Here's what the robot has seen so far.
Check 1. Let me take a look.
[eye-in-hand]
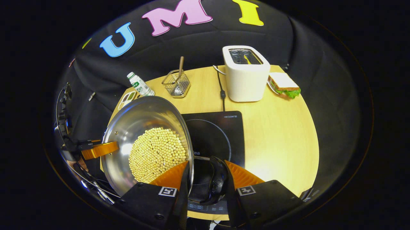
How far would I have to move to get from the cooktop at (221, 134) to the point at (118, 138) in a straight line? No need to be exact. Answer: 28 cm
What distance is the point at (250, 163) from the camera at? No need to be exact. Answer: 23 cm
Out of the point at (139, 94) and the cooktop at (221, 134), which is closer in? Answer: The cooktop at (221, 134)
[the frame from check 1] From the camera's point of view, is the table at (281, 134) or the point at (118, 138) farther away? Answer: The table at (281, 134)
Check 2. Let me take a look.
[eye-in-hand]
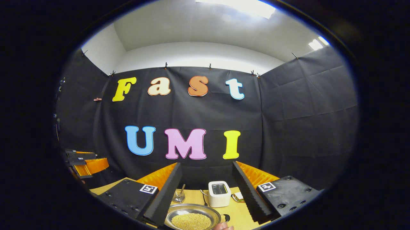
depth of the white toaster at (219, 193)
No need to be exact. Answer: 43 cm
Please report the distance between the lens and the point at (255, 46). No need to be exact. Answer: 155 cm
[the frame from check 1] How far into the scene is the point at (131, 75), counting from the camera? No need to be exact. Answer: 35 cm
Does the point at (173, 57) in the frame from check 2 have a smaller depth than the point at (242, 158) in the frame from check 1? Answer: No
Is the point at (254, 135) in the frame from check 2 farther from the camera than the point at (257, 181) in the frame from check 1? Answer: Yes
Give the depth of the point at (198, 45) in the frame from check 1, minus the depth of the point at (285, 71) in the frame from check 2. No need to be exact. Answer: -26 cm
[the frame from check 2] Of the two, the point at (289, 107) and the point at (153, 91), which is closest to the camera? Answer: The point at (289, 107)
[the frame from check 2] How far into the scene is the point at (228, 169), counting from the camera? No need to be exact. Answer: 86 cm
